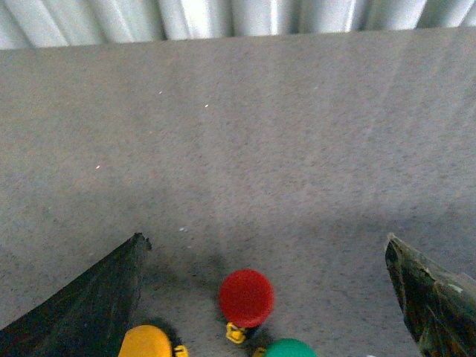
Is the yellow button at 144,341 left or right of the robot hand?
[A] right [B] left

[B]

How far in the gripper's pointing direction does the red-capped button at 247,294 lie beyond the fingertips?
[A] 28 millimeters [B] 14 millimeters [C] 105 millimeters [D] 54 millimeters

[D]

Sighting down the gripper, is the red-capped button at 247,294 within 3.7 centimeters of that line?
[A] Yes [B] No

[B]

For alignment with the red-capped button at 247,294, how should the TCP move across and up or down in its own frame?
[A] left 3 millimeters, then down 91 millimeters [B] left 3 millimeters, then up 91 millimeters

[A]

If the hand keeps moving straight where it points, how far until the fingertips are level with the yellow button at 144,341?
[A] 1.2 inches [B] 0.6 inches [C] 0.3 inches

[A]

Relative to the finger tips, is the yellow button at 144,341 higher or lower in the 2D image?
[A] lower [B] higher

[A]

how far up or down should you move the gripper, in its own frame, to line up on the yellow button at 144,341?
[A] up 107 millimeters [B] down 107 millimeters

[B]

